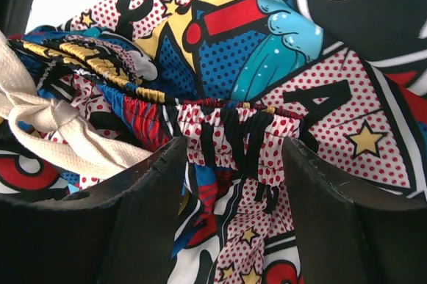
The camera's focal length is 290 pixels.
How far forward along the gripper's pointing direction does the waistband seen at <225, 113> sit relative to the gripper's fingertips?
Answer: 0.2 inches
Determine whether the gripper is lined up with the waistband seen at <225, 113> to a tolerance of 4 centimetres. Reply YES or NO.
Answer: YES
